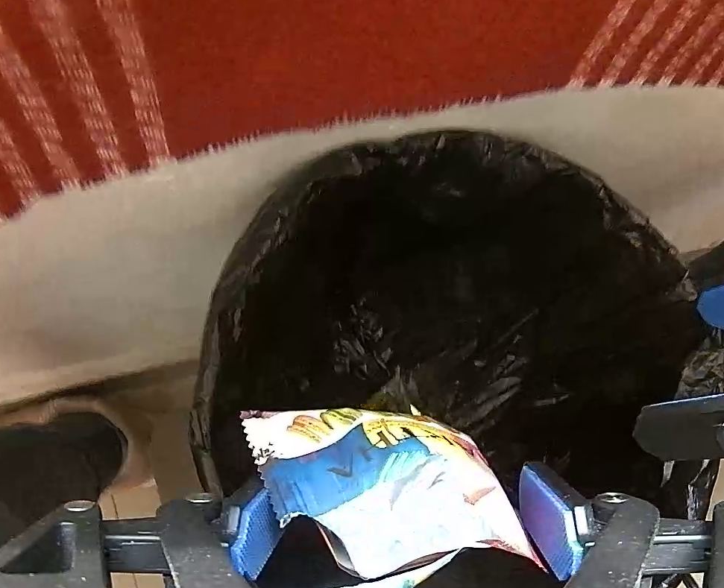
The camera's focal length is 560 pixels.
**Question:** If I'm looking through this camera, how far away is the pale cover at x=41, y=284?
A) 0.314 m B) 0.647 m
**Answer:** A

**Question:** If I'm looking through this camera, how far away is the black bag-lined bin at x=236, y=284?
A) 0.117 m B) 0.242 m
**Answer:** B

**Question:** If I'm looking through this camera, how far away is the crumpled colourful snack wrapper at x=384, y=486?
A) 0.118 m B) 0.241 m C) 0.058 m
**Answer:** A

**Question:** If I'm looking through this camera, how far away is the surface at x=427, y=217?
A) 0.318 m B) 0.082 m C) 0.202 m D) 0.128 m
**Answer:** A

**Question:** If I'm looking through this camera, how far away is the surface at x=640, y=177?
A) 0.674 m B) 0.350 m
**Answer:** B

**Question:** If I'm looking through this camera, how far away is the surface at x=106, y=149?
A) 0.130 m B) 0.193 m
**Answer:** A

